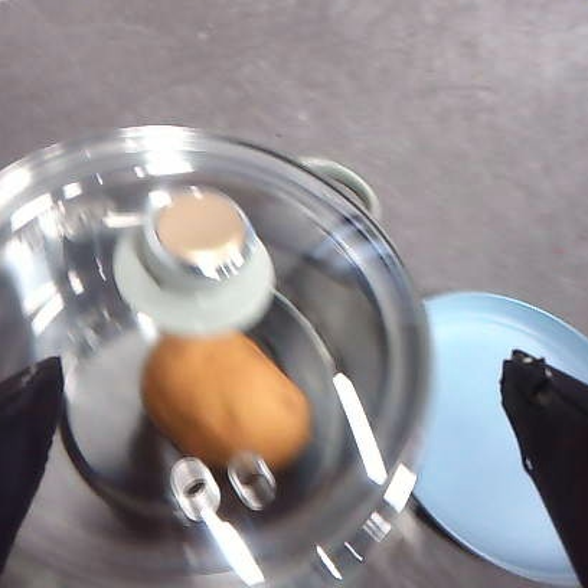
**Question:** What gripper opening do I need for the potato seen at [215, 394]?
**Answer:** Approximately 6.4 centimeters

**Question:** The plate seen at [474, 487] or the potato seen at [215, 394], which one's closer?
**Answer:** The potato

